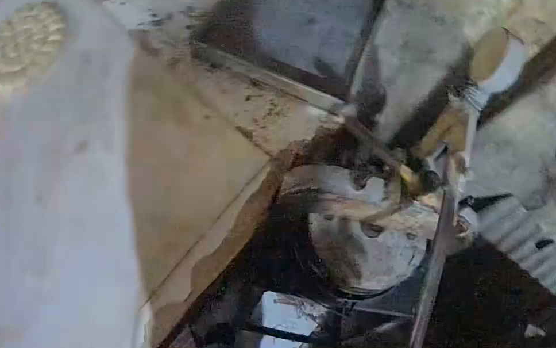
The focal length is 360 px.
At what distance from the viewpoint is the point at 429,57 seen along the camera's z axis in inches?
46.14

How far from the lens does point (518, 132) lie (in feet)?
3.340

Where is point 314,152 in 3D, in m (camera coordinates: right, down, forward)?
(0.080, -0.047, 0.768)

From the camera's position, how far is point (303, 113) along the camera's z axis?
78.8cm

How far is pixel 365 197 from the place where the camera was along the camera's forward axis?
629 mm

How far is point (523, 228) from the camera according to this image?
118.1cm

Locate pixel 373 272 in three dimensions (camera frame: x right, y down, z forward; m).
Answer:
(0.203, 0.222, 0.747)

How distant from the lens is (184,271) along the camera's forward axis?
0.645m

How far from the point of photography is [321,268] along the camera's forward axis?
76.9 centimetres

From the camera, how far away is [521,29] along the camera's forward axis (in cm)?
75.8

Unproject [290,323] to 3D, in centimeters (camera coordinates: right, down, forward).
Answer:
(2.7, 65.9, 146.8)

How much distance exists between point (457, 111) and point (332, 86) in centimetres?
35.1

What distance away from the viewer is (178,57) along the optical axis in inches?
32.59

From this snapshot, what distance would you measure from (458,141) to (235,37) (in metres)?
0.604
